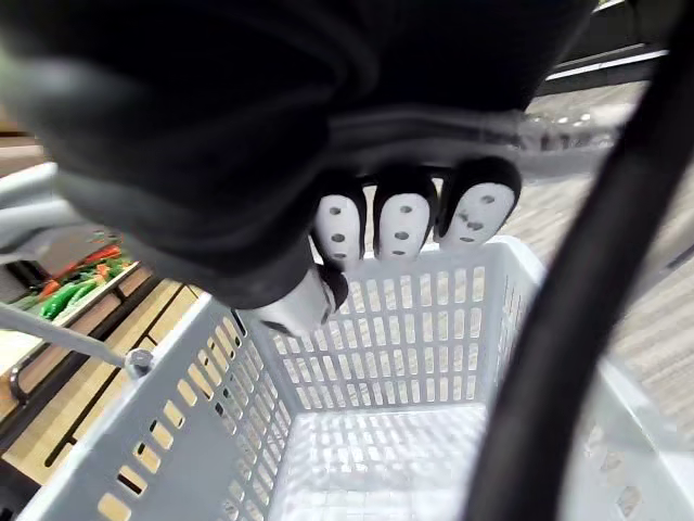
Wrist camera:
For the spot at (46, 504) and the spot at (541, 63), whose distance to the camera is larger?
The spot at (46, 504)
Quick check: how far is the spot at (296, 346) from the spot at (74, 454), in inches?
Around 8.4 inches
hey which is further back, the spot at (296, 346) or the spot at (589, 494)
The spot at (296, 346)
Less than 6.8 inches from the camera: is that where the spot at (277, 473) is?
Nope
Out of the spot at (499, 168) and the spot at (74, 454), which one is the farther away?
The spot at (74, 454)
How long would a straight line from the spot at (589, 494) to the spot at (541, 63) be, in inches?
Around 5.6 inches
